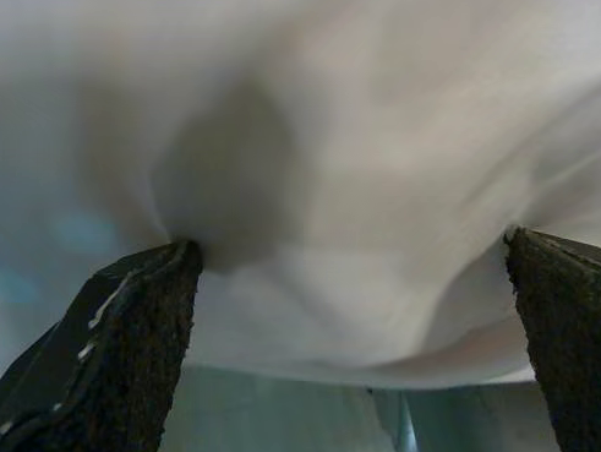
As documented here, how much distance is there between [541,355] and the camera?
3.49 inches

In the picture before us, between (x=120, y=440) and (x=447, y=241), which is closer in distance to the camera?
(x=120, y=440)

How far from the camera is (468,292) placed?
106 millimetres

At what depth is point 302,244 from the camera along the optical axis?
0.095 m

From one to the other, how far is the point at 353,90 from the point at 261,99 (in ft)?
0.049

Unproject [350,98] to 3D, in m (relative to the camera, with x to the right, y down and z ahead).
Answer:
(0.008, -0.020, 0.079)

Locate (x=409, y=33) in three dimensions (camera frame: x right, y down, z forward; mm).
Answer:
(17, -29, 74)

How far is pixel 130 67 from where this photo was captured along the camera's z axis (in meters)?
0.076

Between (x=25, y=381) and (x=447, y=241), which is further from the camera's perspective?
(x=447, y=241)

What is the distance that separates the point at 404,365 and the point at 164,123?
7.7 centimetres

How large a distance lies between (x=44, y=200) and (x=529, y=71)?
0.288 feet

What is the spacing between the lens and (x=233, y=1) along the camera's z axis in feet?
0.230

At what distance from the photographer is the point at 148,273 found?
80 millimetres

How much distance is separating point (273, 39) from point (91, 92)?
3.1cm

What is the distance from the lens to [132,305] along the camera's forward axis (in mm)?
74

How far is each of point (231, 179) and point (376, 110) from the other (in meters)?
0.028

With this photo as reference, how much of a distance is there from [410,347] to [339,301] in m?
0.023

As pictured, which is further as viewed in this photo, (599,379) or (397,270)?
(397,270)

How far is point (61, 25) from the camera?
0.240 feet

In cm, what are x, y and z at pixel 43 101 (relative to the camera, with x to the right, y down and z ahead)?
(-4.2, -2.0, 8.0)

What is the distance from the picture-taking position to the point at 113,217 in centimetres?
9.6
